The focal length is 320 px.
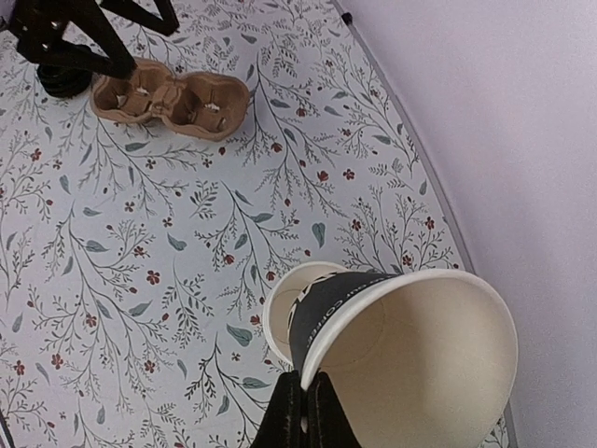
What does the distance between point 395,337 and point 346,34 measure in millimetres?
563

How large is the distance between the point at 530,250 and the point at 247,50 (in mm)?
527

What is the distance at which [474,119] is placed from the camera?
39.8 centimetres

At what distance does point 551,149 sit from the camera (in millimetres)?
297

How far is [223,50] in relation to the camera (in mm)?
454

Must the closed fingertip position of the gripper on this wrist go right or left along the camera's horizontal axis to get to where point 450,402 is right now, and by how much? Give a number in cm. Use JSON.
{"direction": "right", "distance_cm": 6.7}

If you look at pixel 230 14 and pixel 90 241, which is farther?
pixel 230 14

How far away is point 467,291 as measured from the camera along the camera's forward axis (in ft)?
0.34

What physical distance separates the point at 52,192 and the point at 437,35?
1.954 feet

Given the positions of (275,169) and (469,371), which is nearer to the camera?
(469,371)

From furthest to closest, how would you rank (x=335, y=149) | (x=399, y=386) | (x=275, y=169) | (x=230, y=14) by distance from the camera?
1. (x=230, y=14)
2. (x=335, y=149)
3. (x=275, y=169)
4. (x=399, y=386)

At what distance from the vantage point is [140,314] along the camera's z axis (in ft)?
1.06

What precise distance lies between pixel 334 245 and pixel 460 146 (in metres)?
0.25

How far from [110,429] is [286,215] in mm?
351

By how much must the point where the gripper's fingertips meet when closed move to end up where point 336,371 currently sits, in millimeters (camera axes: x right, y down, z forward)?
(20, 36, 81)

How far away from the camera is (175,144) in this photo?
39.1cm

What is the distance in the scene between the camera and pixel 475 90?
0.38 metres

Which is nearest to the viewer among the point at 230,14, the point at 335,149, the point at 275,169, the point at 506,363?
the point at 506,363

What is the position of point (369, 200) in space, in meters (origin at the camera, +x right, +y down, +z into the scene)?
(0.098, -0.031, 0.439)

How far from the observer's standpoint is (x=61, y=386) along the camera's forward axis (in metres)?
0.27

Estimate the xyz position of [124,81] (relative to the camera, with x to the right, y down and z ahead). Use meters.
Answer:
(-0.250, -0.200, 0.377)

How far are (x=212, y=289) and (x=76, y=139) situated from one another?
0.28 meters

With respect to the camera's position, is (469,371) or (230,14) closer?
(469,371)

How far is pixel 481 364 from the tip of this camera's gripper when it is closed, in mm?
78

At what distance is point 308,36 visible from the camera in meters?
0.51

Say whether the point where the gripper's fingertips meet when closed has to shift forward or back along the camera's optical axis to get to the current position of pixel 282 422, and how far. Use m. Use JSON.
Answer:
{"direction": "back", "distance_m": 0.028}

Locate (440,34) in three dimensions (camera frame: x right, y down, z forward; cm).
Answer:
(21.5, -28.6, 39.3)
